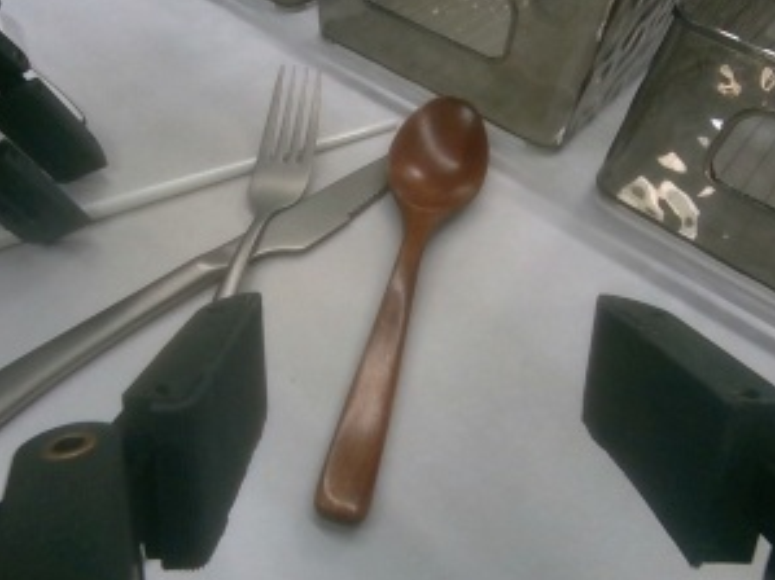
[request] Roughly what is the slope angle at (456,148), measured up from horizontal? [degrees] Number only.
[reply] 17
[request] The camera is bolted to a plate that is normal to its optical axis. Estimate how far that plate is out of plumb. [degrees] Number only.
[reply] 53
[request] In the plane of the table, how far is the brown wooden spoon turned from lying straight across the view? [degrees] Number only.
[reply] 73
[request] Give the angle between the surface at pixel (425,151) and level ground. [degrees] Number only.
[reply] 17
